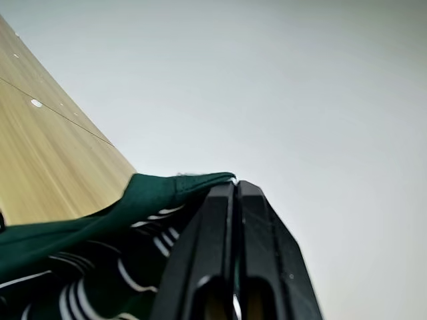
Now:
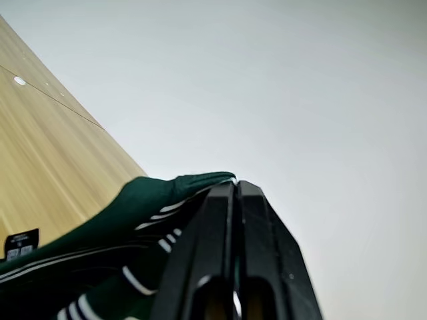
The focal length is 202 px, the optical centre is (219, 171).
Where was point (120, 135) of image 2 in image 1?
[125, 155]
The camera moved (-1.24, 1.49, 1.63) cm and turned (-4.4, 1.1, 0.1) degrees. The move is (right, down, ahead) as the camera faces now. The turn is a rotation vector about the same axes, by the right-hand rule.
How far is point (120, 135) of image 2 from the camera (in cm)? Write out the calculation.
In image 1: (125, 155)
Lens distortion: small
With the camera's turn undone = (125, 155) rotated by (4.4, -1.1, -0.1) degrees = (119, 139)
Parallax in y = 139 - 135 = 4 px, too small to triangulate
Depth: about 74.9 cm
